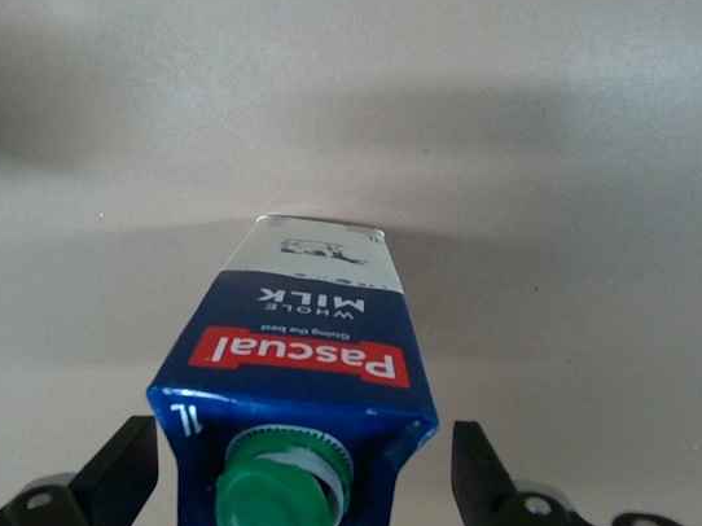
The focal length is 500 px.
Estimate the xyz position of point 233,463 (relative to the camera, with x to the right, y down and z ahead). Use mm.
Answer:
(-27, 45, 113)

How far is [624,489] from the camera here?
362mm

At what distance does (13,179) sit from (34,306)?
79 millimetres

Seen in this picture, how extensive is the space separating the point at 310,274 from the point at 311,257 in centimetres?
2.3

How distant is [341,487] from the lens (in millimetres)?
115

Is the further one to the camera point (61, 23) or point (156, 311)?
point (156, 311)

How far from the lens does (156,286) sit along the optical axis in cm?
30.5

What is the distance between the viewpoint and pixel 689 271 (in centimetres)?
31.3

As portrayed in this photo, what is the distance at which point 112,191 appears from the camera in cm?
28.6

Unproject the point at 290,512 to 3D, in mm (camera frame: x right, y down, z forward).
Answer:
(-13, 53, 106)

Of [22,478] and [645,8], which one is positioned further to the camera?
[22,478]

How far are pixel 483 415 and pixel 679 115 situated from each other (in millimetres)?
215

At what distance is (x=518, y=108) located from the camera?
0.280m

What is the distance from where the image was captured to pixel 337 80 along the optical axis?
0.272 m

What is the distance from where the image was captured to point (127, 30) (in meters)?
0.260

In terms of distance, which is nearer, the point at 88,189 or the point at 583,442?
the point at 88,189

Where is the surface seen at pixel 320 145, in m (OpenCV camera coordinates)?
(-0.017, -0.066, 0.282)

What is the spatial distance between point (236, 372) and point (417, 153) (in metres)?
0.195

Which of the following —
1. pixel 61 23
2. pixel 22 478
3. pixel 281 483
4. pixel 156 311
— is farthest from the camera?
pixel 22 478

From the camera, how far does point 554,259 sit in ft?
1.010

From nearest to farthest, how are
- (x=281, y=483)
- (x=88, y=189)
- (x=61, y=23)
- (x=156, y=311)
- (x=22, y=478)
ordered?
(x=281, y=483) < (x=61, y=23) < (x=88, y=189) < (x=156, y=311) < (x=22, y=478)

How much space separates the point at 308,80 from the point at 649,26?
0.184 m
